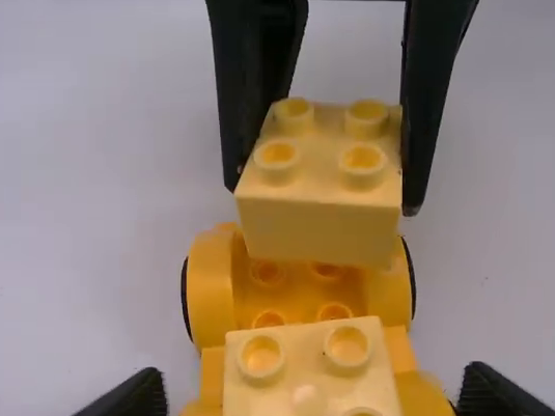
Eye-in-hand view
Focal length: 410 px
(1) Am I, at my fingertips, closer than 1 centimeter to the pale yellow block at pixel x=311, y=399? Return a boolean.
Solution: False
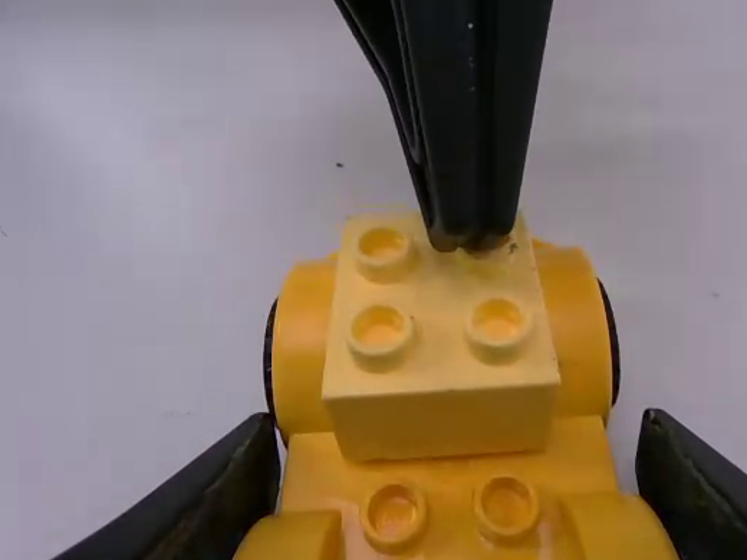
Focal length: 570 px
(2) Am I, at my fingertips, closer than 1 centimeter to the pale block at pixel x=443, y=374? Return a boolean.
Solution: False
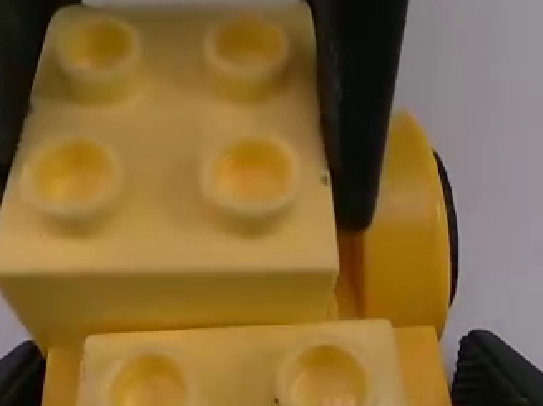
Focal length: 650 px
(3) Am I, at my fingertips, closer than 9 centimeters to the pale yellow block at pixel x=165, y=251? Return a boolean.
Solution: True
